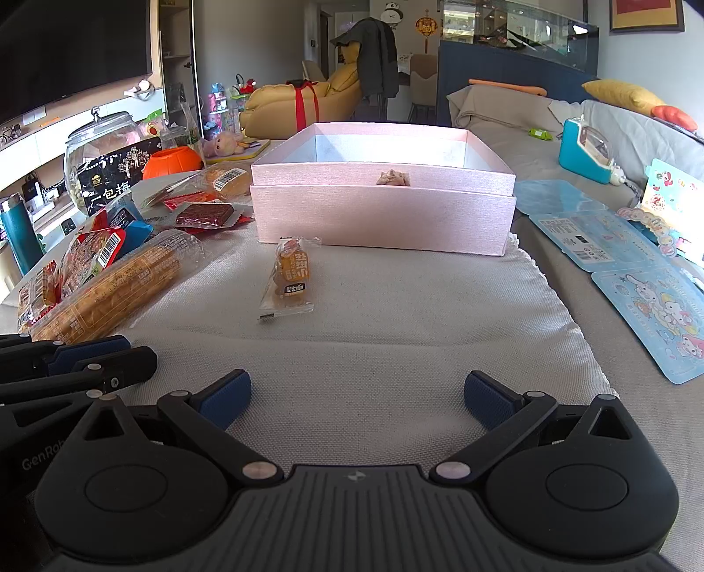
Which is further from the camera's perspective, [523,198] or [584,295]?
[523,198]

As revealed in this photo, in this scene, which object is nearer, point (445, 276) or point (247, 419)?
point (247, 419)

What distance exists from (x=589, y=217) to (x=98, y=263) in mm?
756

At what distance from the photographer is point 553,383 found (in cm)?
14.6

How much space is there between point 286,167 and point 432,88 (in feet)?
9.62

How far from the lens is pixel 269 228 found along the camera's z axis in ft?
0.84

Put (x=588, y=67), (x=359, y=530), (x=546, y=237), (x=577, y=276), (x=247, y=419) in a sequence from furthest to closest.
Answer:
(x=588, y=67)
(x=546, y=237)
(x=577, y=276)
(x=247, y=419)
(x=359, y=530)

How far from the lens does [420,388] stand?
0.15 meters

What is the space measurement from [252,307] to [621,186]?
42.66 inches

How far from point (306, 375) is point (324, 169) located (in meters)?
0.14

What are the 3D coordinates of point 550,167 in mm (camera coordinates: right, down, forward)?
(563, -375, 780)

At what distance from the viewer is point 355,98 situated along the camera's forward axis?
5.595ft

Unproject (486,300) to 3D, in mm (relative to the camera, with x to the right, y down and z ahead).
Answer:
(84, 3, 202)

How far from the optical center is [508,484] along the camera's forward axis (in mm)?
49

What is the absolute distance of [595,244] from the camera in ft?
1.44

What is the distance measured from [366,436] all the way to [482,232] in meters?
0.17

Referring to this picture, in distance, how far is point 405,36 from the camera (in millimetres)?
3955

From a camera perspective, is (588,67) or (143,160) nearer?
(143,160)

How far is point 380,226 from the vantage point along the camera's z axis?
0.24 meters

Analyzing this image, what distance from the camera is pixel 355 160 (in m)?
0.39

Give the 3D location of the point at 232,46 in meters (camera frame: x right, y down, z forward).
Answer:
(-1.352, -2.719, 2.614)

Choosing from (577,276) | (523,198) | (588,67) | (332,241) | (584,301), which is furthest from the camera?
(588,67)

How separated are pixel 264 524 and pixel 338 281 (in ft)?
0.61
